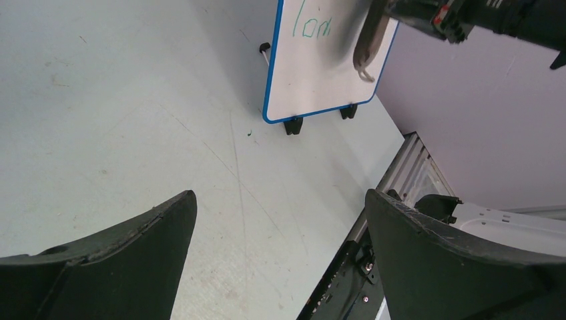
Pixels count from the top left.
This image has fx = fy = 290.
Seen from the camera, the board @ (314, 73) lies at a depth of 45.5 cm.
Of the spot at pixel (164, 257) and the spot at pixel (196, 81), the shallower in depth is the spot at pixel (164, 257).
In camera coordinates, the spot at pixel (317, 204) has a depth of 49.6 cm.
